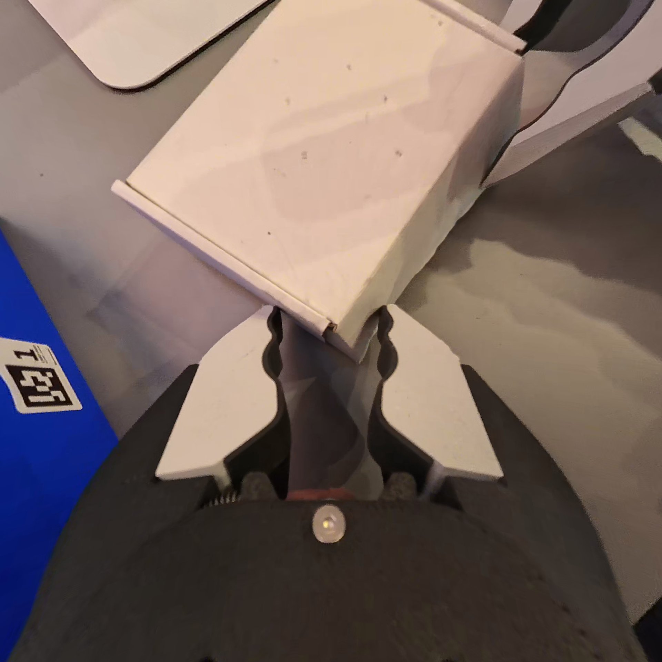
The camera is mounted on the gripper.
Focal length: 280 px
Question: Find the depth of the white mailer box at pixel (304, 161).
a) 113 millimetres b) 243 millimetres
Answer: a

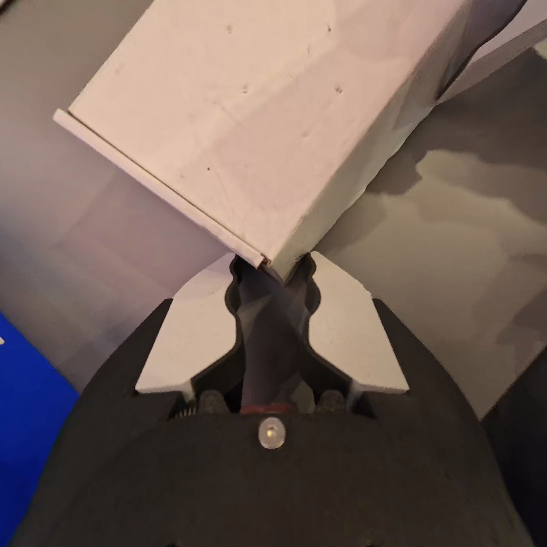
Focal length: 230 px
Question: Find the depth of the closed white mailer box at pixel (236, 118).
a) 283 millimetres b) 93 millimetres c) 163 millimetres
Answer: b

